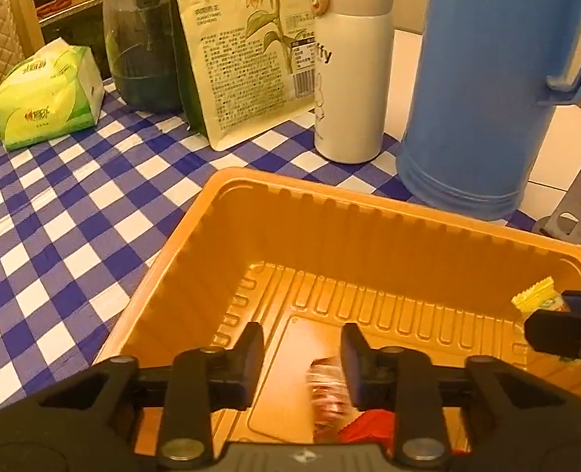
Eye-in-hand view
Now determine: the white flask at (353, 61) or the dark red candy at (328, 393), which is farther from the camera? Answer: the white flask
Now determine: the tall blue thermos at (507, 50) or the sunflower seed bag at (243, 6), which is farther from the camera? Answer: the sunflower seed bag
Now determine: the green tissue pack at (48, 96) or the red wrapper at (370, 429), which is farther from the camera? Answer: the green tissue pack
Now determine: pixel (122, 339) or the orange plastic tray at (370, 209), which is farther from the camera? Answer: the orange plastic tray at (370, 209)
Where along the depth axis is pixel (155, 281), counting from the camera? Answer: 225 millimeters
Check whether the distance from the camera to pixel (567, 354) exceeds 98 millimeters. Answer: yes
